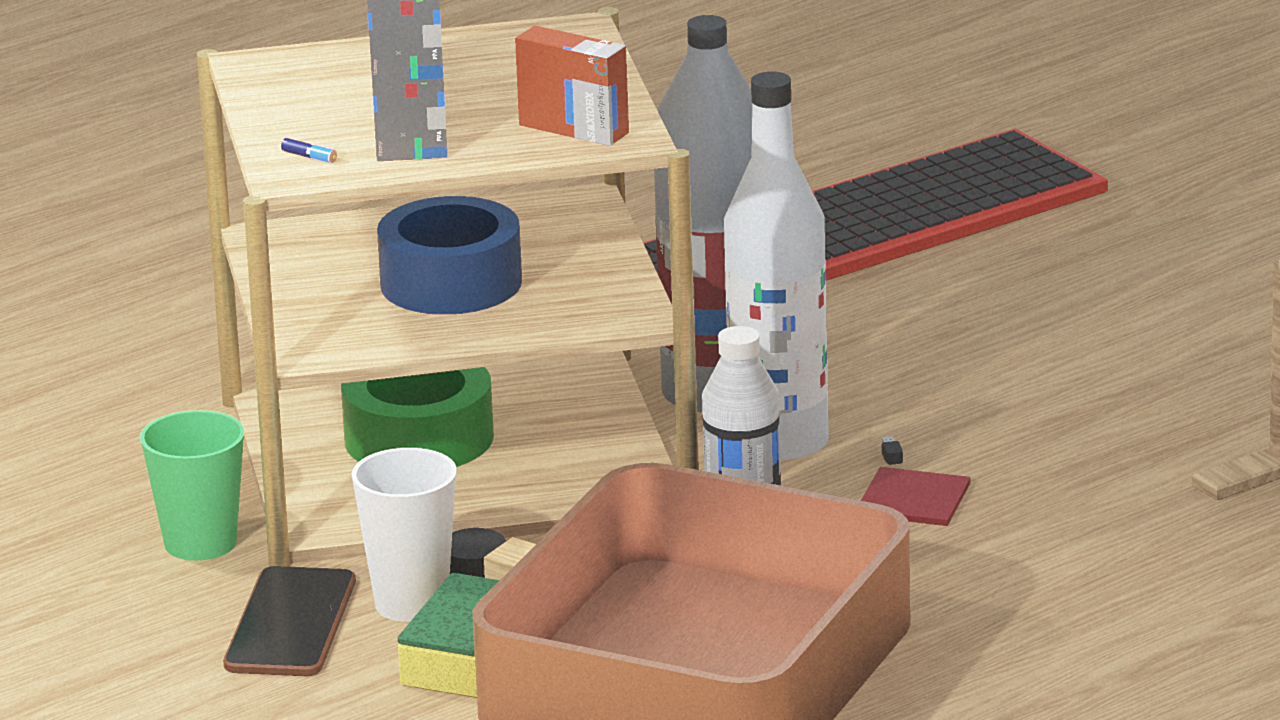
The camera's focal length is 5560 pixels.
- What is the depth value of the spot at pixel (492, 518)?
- approx. 416 cm
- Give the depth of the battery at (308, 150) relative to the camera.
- approx. 405 cm
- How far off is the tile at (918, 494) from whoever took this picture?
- approx. 418 cm
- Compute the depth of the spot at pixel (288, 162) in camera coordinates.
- approx. 405 cm
